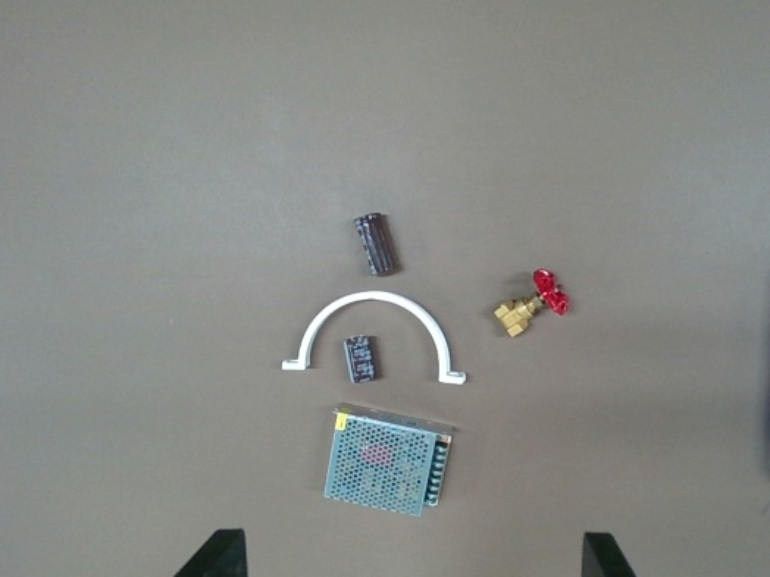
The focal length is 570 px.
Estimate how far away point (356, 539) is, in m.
0.672
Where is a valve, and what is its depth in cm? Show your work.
Location: (515, 313)
Edge pixels: (501, 322), (558, 286)
Apparent size = sqrt((558 - 501)^2 + (322 - 286)^2) = 67 px
Actual size ≈ 7.0 cm
Depth = focal length * actual size / apparent size = 570 * 7.0 / 67 = 59.6 cm
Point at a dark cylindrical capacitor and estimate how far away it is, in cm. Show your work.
Location: (372, 225)
Edge pixels: (367, 215), (386, 274)
Apparent size = sqrt((386 - 367)^2 + (274 - 215)^2) = 62 px
Actual size ≈ 6.3 cm
Depth = focal length * actual size / apparent size = 570 * 6.3 / 62 = 57.9 cm
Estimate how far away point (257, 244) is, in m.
0.622
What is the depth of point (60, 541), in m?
0.693
